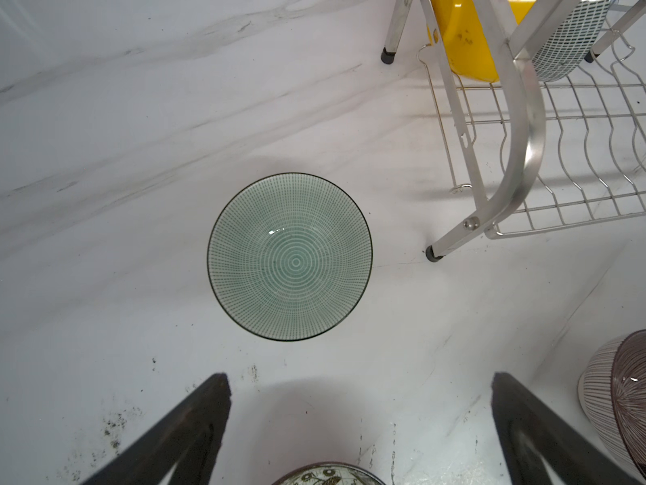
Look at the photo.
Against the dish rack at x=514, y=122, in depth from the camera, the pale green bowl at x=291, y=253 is farther.
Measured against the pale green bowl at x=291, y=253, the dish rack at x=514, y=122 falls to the right in the image.
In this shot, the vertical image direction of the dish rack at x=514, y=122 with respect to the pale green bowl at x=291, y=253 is up.
